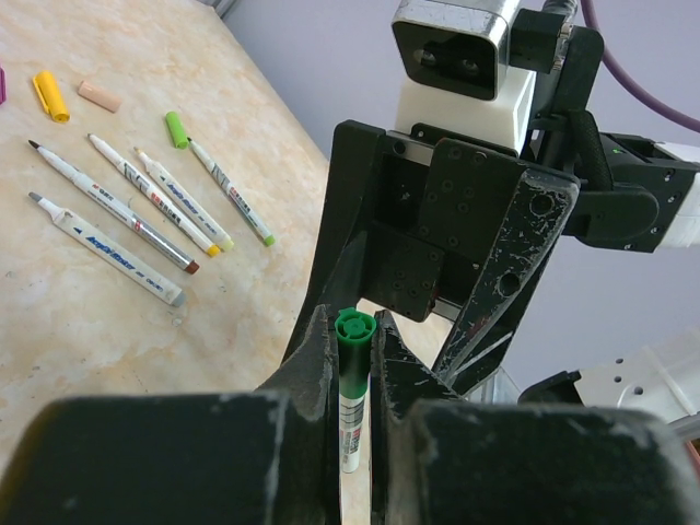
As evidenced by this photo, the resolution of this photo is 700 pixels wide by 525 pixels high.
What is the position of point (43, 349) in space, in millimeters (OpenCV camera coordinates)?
(-162, 45, 219)

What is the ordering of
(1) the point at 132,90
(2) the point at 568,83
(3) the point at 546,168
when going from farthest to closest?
(1) the point at 132,90 → (2) the point at 568,83 → (3) the point at 546,168

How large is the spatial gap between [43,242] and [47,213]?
0.077 feet

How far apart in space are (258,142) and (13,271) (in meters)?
0.361

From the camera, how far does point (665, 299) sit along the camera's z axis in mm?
642

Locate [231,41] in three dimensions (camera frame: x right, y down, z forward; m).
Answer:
(-0.200, -0.357, 0.681)

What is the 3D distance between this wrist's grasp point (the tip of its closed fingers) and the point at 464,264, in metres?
0.079

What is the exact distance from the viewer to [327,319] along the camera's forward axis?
13.2 centimetres

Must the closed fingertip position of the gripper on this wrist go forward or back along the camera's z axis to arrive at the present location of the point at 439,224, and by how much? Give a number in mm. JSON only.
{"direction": "forward", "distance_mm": 48}

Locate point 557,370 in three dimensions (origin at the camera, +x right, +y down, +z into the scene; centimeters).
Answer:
(34.3, 18.2, 72.3)

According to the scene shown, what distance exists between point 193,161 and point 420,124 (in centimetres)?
28.9

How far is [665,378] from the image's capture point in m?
0.367

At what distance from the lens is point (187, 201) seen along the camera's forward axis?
0.358m

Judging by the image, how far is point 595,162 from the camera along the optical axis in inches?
9.38

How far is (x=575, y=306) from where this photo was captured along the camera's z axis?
2.264ft

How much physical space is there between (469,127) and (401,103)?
0.109 feet

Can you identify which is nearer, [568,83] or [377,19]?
[568,83]

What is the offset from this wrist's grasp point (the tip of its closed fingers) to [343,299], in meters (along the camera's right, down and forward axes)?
(-0.007, -0.001, 0.064)

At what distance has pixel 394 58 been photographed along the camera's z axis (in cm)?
67.9

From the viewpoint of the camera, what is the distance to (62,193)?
0.281 meters

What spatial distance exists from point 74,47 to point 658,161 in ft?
1.528

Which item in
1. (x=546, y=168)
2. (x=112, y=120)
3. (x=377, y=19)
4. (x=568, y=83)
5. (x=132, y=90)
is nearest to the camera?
(x=546, y=168)

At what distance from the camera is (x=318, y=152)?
69.4 centimetres

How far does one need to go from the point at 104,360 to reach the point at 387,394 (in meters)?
0.223

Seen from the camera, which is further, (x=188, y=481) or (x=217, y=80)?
(x=217, y=80)

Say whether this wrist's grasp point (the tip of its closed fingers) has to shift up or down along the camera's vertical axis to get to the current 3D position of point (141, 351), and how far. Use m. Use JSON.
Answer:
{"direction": "down", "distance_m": 0.035}

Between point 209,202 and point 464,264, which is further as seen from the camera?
point 209,202
